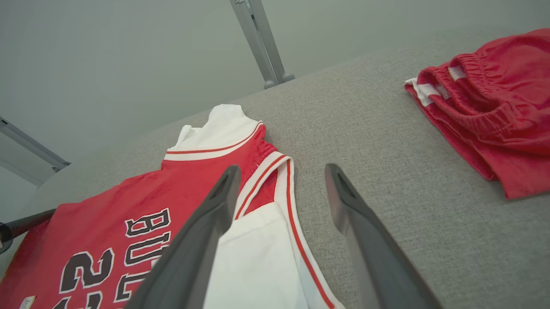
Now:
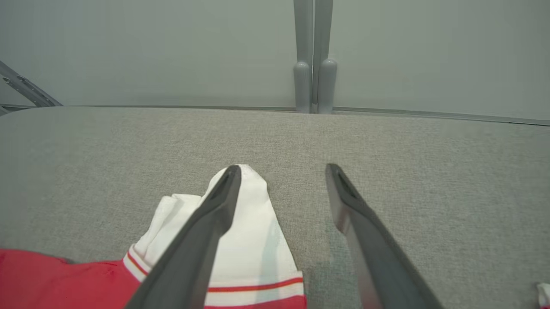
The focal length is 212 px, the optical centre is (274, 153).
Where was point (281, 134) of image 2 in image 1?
[250, 95]
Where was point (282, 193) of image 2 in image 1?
[252, 111]
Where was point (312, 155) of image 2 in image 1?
[268, 94]
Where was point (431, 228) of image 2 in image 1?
[337, 90]
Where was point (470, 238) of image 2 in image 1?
[360, 85]
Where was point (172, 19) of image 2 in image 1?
[174, 79]
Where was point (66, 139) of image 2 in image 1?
[117, 148]
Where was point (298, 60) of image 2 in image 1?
[265, 80]
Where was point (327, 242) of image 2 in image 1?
[279, 116]
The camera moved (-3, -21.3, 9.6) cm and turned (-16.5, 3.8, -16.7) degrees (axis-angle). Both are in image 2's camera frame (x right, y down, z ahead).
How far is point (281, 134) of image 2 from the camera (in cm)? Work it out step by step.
Same point in image 1: (250, 95)
Lens distortion: small
With the camera's turn undone = (250, 95) rotated by (16.5, -3.8, 16.7) degrees = (262, 14)
Shift in y = 14 − 134 = -120 px
Pixels from centre = 14 − 153 = -139 px
Depth = (focal length × move down − pixels from centre × move ahead) ÷ shift = (212 × (-21.3) − (-139) × 9.6) ÷ (-120) = (-4515.6 − (-1334.4)) ÷ (-120) = -3181.2 ÷ (-120) = 26.5 cm
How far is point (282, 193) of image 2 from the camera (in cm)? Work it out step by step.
Same point in image 1: (252, 111)
Lens distortion: small
With the camera's turn undone = (252, 111) rotated by (16.5, -3.8, 16.7) degrees = (259, 34)
Shift in y = 34 − 193 = -159 px
Pixels from centre = 34 − 153 = -119 px
Depth = (focal length × move down − pixels from centre × move ahead) ÷ shift = (212 × (-21.3) − (-119) × 9.6) ÷ (-159) = (-4515.6 − (-1142.4)) ÷ (-159) = -3373.2 ÷ (-159) = 21.2 cm
